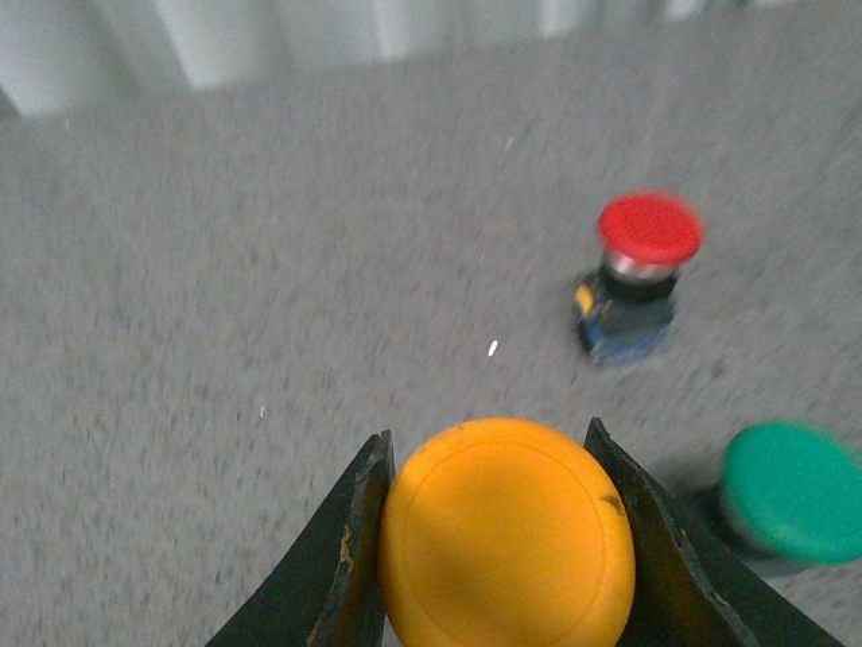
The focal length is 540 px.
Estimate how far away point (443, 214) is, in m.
0.33
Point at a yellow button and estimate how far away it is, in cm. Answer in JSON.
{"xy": [507, 551], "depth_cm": 7.4}
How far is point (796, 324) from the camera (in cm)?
25.8
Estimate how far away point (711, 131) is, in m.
0.36
